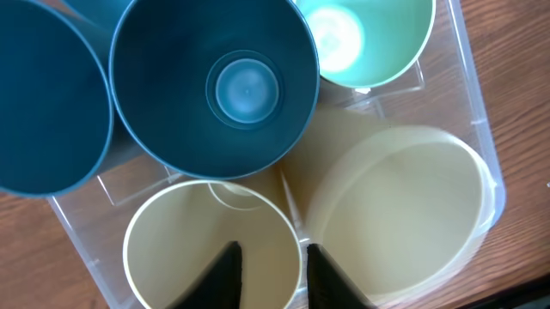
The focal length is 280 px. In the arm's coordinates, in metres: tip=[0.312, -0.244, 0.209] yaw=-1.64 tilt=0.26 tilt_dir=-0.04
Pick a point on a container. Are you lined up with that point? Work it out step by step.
Container: pixel (432, 98)
Spot straight below the gripper: (275, 204)
Gap right in the picture ≈ 0.162 m
Gap up in the picture ≈ 0.056 m
Picture right, in the arm's axes = (cos(yaw), sin(yaw)) = (cos(-1.64), sin(-1.64)) = (-0.069, -0.998)
Picture up, in the arm's axes = (-sin(yaw), cos(yaw)) = (0.998, -0.069)
Move = gap right × picture right + gap up × picture up = 0.162 × (-0.069, -0.998) + 0.056 × (0.998, -0.069) = (0.045, -0.166) m
Goal = tip + move = (0.312, -0.244) + (0.045, -0.166) = (0.357, -0.410) m
Distance to move = √(0.045² + (-0.166)²) = 0.172 m
Lined up (within 0.02 m)? 0.172 ≥ 0.02, so no
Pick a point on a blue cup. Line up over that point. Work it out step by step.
Blue cup: pixel (237, 88)
Spot straight below the gripper: (275, 204)
Gap right in the picture ≈ -0.037 m
Gap up in the picture ≈ 0.062 m
Picture right, in the arm's axes = (cos(yaw), sin(yaw)) = (cos(-1.64), sin(-1.64)) = (-0.069, -0.998)
Picture up, in the arm's axes = (-sin(yaw), cos(yaw)) = (0.998, -0.069)
Move = gap right × picture right + gap up × picture up = -0.037 × (-0.069, -0.998) + 0.062 × (0.998, -0.069) = (0.064, 0.033) m
Goal = tip + move = (0.312, -0.244) + (0.064, 0.033) = (0.376, -0.211) m
Distance to move = √(0.064² + 0.033²) = 0.072 m
Already lined up (within 0.02 m)? 0.072 ≥ 0.02, so no
